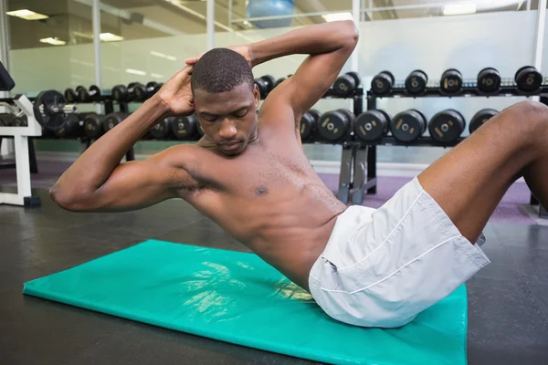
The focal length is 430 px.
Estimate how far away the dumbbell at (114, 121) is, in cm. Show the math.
Edge pixels: (104, 130), (127, 113)
Physical size ~ 32.9 cm
Size in the image = sqrt((127 - 104)**2 + (130 - 113)**2) = 29 px
Depth = focal length * physical size / size in the image = 430 * 32.9 / 29 = 487.8 cm
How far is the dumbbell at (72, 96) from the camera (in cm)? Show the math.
Edge pixels: (71, 87), (71, 103)
Physical size ~ 21.3 cm
Size in the image = 103 - 87 = 16 px
Depth = focal length * physical size / size in the image = 430 * 21.3 / 16 = 572.4 cm
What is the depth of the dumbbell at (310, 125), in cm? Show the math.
Edge pixels: (312, 109), (304, 142)
Physical size ~ 32.9 cm
Size in the image = sqrt((312 - 304)**2 + (142 - 109)**2) = 34 px
Depth = focal length * physical size / size in the image = 430 * 32.9 / 34 = 416.1 cm
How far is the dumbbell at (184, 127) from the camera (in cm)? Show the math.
Edge pixels: (171, 127), (198, 127)
Physical size ~ 28.9 cm
Size in the image = 198 - 171 = 27 px
Depth = focal length * physical size / size in the image = 430 * 28.9 / 27 = 460.3 cm
